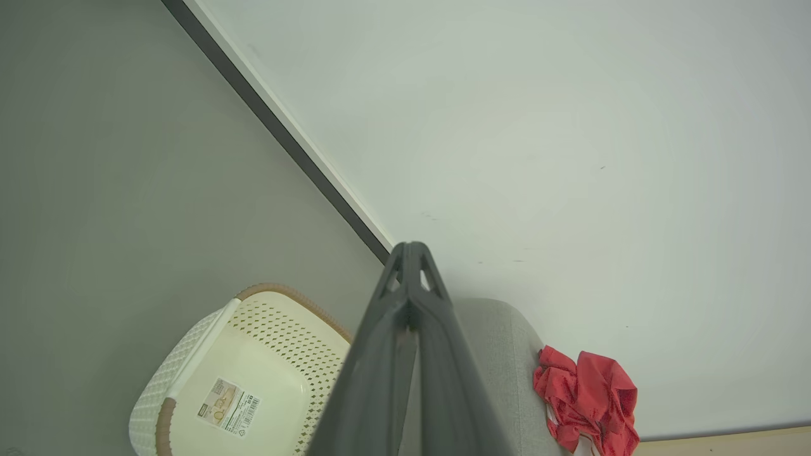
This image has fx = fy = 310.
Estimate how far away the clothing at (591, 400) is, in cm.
55.0
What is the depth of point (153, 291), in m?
0.40
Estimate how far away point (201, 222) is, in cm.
48.8
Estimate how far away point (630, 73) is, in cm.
50.2
